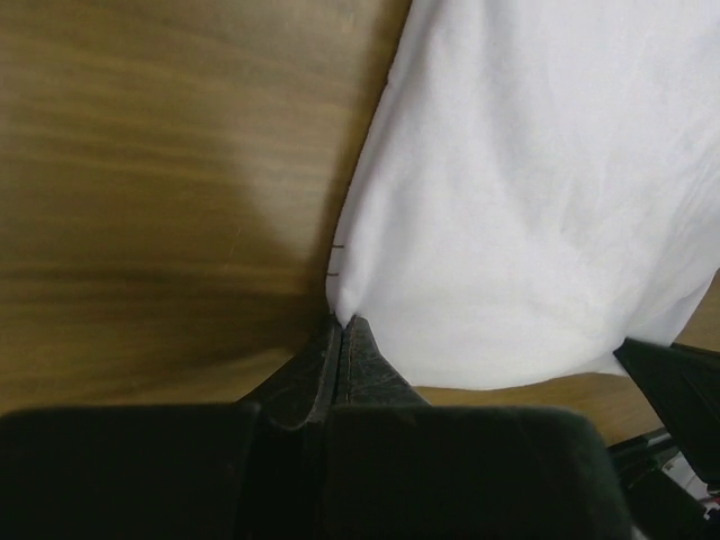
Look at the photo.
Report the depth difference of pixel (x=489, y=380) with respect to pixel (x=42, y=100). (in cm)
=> 12.4 centimeters
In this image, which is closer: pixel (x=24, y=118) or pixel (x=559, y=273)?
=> Pixel (x=24, y=118)
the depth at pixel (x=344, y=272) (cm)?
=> 13.8 centimeters
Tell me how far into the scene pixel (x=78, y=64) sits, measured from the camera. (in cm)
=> 8.5 centimeters
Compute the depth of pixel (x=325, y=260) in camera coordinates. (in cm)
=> 13.8 centimeters
